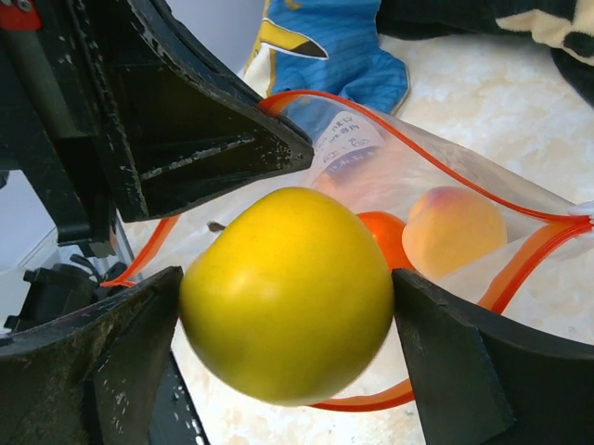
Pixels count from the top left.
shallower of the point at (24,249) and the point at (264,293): point at (264,293)
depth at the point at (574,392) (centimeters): 5.5
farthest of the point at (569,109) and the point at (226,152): point at (569,109)
